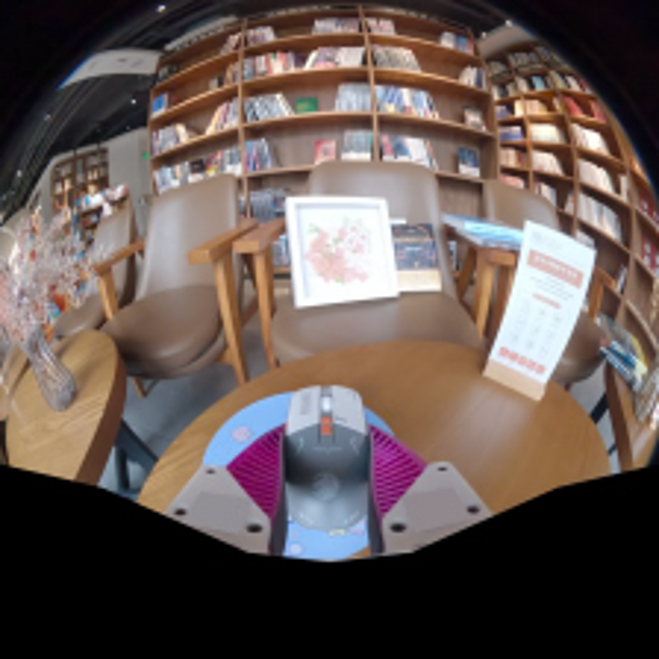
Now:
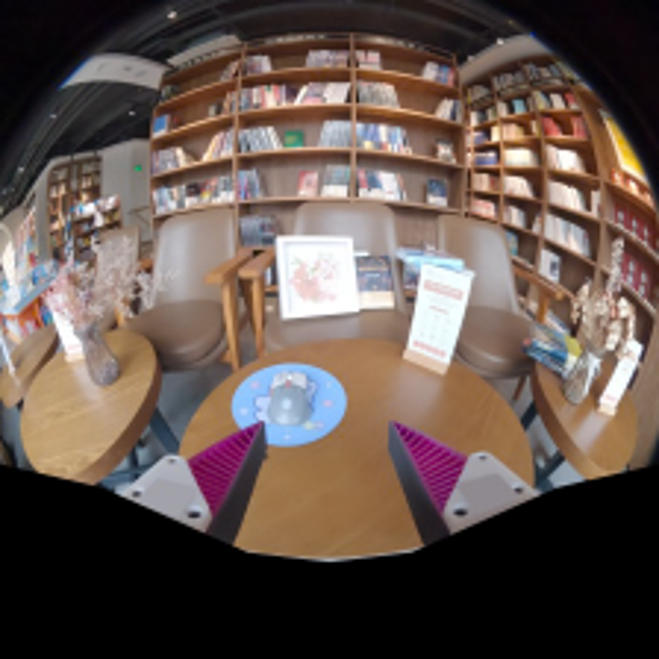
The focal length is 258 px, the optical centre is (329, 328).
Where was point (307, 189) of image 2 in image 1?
[324, 158]
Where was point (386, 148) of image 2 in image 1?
[411, 112]
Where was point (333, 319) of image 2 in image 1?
[366, 305]
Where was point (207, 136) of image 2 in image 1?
[210, 110]
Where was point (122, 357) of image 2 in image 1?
[81, 371]
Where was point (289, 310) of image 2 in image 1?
[306, 294]
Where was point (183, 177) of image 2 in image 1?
[187, 155]
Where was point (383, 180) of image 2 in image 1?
[411, 147]
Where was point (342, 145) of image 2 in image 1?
[361, 109]
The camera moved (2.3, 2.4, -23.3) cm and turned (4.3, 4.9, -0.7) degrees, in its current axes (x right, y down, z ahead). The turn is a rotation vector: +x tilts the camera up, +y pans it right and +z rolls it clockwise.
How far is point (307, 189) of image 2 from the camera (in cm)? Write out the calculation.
Match in image 1: (324, 158)
Lens distortion: too large to triangulate
Estimated depth ≈ 184.3 cm
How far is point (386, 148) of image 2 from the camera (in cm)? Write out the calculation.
Match in image 1: (411, 112)
Lens distortion: too large to triangulate
Estimated depth ≈ 148.4 cm
